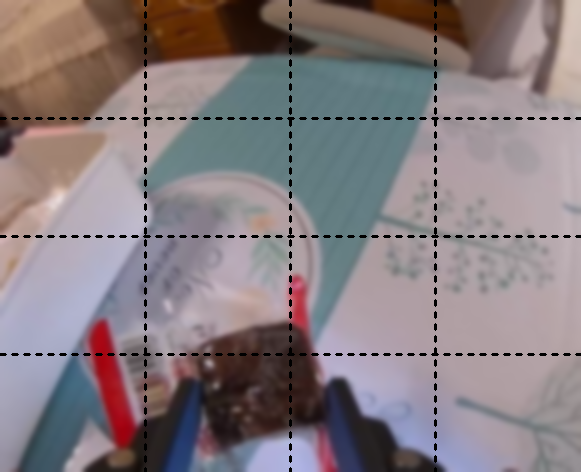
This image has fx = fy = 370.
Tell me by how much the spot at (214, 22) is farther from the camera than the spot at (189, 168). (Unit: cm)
74.1
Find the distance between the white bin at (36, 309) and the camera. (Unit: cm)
19.9
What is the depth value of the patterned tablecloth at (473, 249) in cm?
22.2
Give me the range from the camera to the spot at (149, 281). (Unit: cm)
26.4
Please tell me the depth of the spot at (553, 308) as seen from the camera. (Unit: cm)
18.5
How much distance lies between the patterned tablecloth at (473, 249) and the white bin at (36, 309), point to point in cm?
28.9
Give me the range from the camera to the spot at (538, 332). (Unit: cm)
18.0
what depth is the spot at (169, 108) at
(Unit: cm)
41.2
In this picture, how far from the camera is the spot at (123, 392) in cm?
11.8
